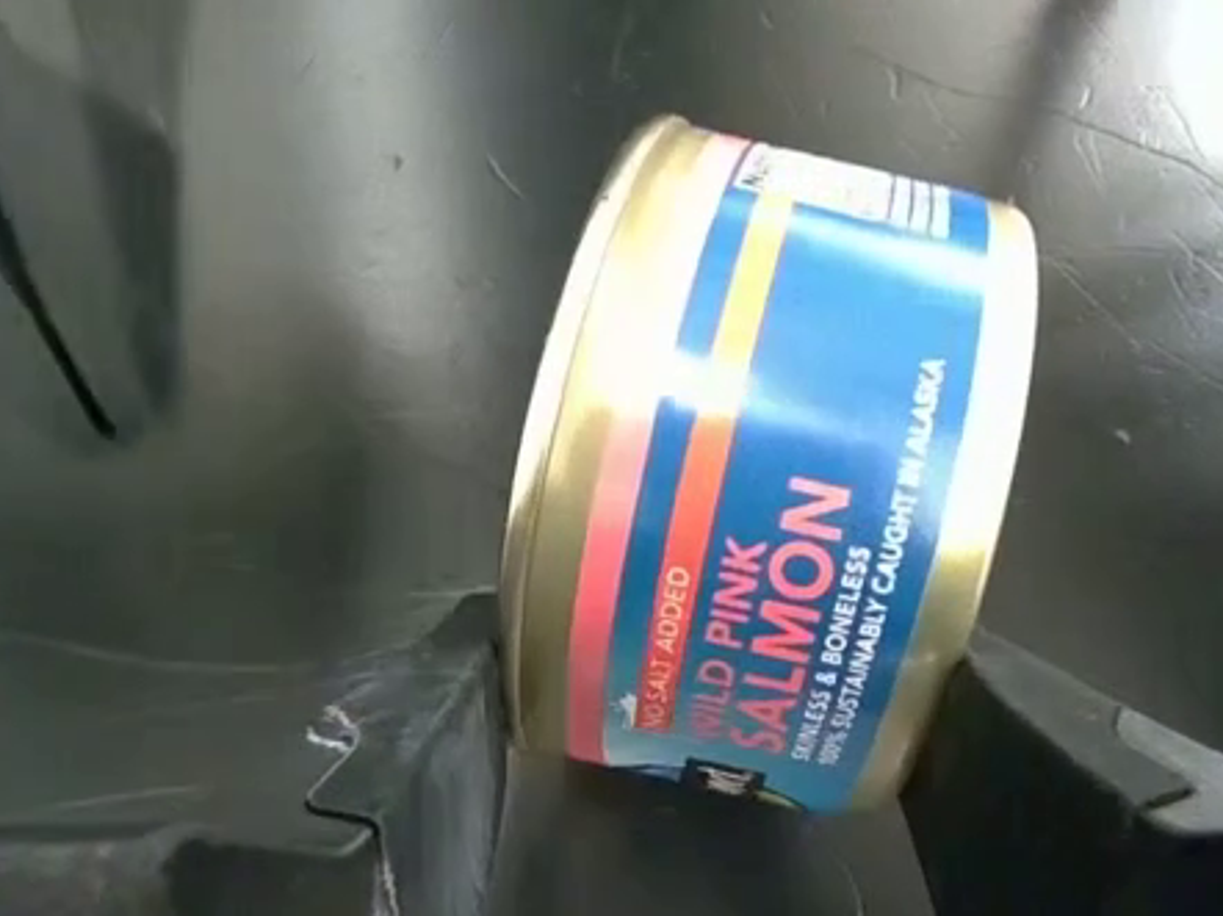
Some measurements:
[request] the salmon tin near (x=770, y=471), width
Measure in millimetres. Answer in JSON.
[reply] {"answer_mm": 45}
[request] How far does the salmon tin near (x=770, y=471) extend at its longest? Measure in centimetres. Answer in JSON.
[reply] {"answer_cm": 7}
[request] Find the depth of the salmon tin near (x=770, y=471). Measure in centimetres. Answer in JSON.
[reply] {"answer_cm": 8}
